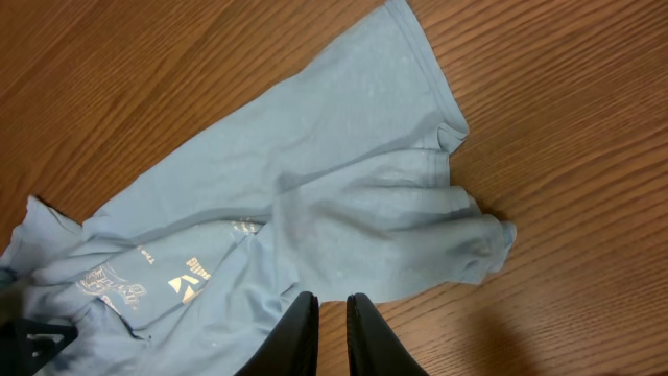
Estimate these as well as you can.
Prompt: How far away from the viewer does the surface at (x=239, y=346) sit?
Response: It's about 38.2 cm away.

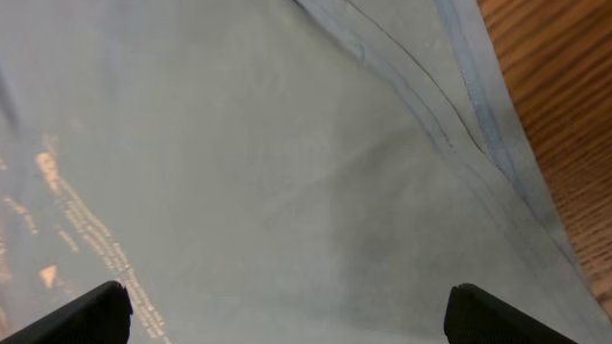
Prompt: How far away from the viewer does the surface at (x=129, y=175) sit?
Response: It's about 26.3 cm away.

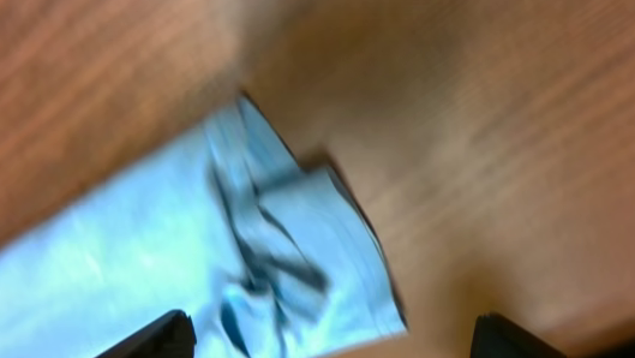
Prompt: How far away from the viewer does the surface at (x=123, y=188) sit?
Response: It's about 19.6 cm away.

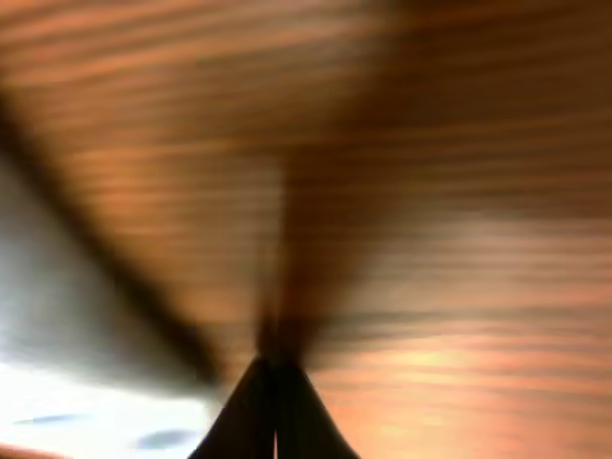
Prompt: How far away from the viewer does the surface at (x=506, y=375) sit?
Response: It's about 8.1 cm away.

